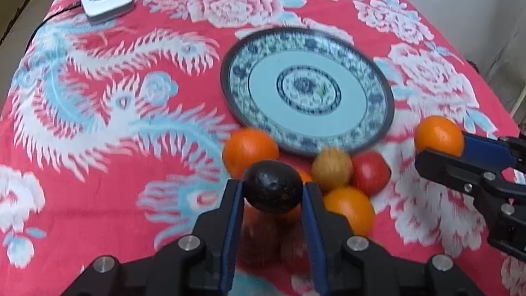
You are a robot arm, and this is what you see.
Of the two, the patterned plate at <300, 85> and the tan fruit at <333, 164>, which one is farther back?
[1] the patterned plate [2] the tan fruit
[1] the patterned plate
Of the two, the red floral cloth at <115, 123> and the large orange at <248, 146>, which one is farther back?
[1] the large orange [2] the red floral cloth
[2] the red floral cloth
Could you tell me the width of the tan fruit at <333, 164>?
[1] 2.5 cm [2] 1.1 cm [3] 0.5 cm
[1] 2.5 cm
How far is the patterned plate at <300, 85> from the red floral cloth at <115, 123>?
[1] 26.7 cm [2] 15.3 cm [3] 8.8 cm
[2] 15.3 cm
